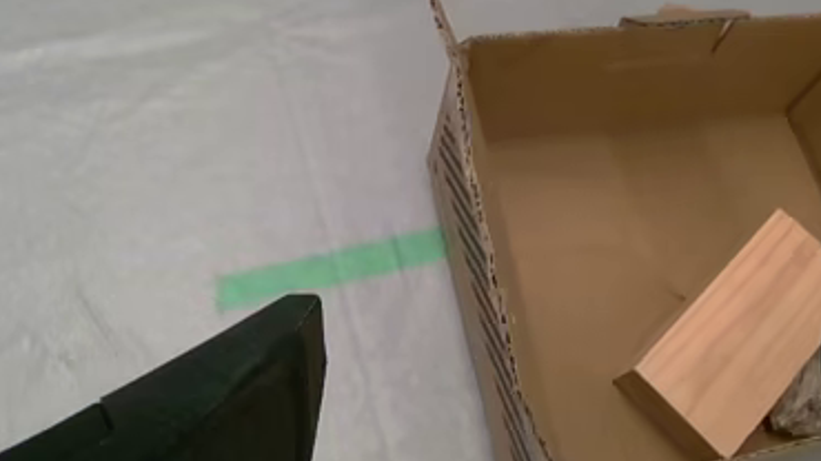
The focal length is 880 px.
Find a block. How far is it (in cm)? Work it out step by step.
Pixel: (717, 371)
Endpoints: (698, 295), (790, 382)
Size in pixels = sqrt((790 - 698)^2 + (382 - 295)^2) = 127 px
Actual size: about 6.0 cm
Depth = focal length * actual size / size in pixels = 880 * 6.0 / 127 = 41.6 cm
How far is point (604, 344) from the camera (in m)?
0.451
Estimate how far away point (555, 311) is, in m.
0.454
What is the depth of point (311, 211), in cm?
46.0
